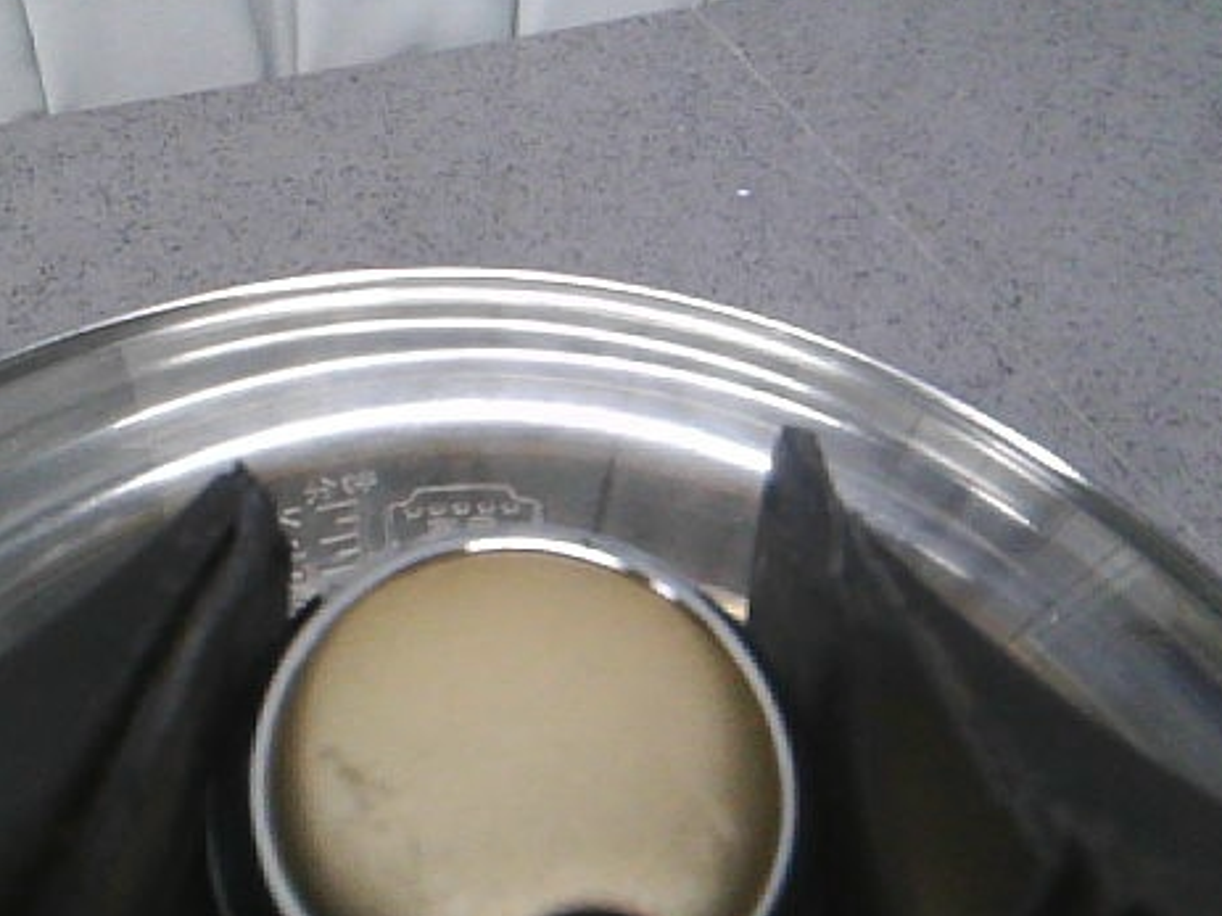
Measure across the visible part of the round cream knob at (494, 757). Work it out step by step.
Actual span ≈ 3.9 cm
Edges: (252, 757), (795, 757)
Span in the image = 795 - 252 = 543 px
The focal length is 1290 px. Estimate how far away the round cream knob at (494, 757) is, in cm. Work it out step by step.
Depth = focal length · actual span / span in the image = 1290 · 3.9 / 543 = 9.3 cm
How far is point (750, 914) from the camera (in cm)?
8.6
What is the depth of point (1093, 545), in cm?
17.3
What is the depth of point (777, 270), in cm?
44.8
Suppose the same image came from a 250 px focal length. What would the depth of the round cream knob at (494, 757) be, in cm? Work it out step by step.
Depth = focal length · actual span / span in the image = 250 · 3.9 / 543 = 1.8 cm
